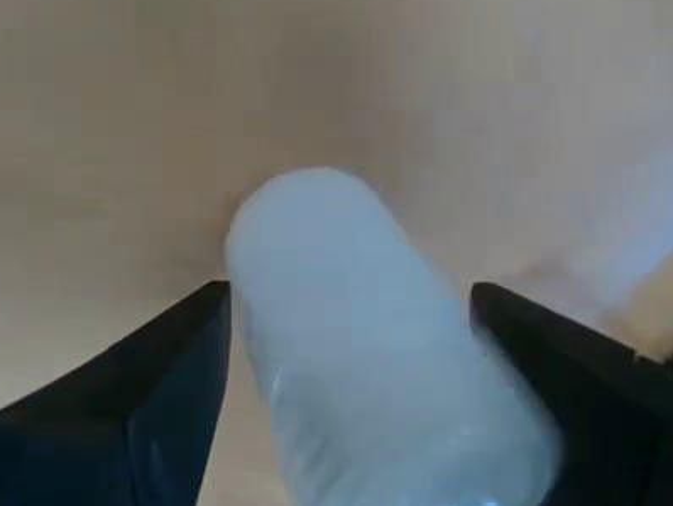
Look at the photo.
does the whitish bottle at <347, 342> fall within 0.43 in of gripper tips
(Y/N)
N
